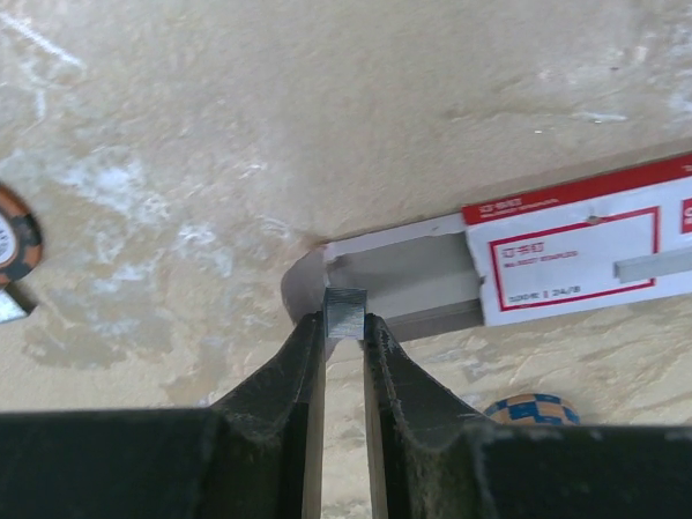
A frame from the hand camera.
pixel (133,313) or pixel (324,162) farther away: pixel (133,313)
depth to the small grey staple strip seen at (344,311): 14.6 centimetres
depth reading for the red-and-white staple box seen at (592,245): 13.3 centimetres
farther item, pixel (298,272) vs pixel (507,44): pixel (298,272)
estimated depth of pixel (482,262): 13.9 centimetres
